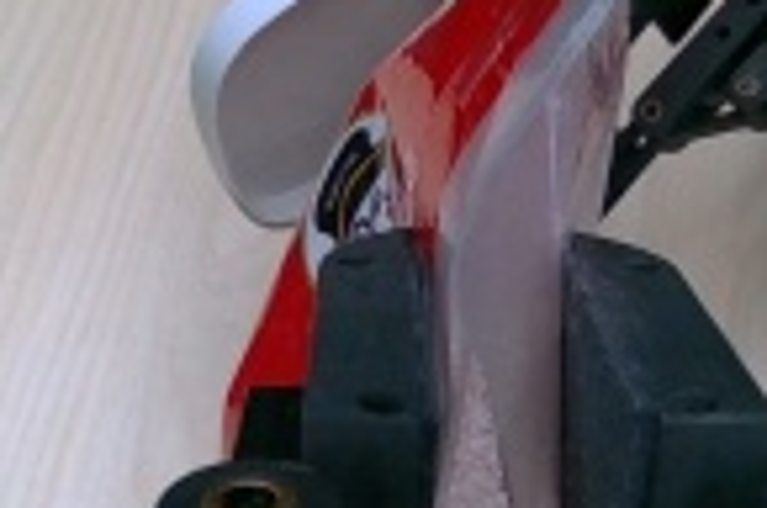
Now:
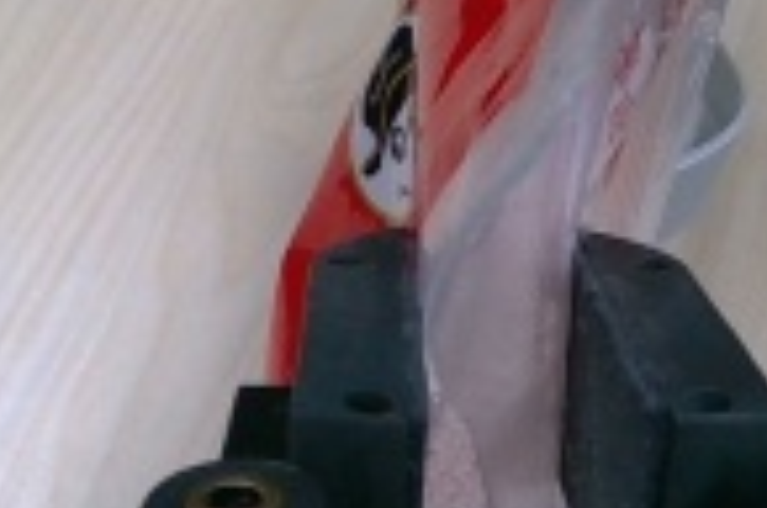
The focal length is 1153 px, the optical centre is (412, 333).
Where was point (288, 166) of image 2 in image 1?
[236, 353]
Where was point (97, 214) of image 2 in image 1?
[69, 439]
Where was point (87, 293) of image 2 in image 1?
out of view
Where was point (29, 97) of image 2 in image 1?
out of view
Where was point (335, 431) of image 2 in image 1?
on the gripper
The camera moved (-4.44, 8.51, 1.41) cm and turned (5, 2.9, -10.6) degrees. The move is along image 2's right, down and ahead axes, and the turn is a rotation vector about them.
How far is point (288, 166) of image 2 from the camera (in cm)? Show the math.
Match in image 1: (236, 353)
Lens distortion: small
Corrected for the turn = (236, 353) rotated by (-5, -2.9, 10.6) degrees = (165, 415)
Parallax in y = 415 − 166 = 249 px
Pixels from centre = 415 − 333 = 82 px
Depth = (focal length × move down − pixels from centre × move ahead) ÷ parallax = (1153 × 8.51 − 82 × 1.41) ÷ 249 = (9812.03 − 115.62) ÷ 249 = 9696.41 ÷ 249 = 38.9 cm
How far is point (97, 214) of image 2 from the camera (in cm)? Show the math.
Match in image 1: (69, 439)
Lens distortion: small
Corrected for the turn = (69, 439) rotated by (-5, -2.9, 10.6) degrees = (-22, 471)
Parallax in y = 471 − 214 = 257 px
Pixels from centre = 471 − 333 = 138 px
Depth = (focal length × move down − pixels from centre × move ahead) ÷ parallax = (1153 × 8.51 − 138 × 1.41) ÷ 257 = (9812.03 − 194.58) ÷ 257 = 9617.45 ÷ 257 = 37.4 cm
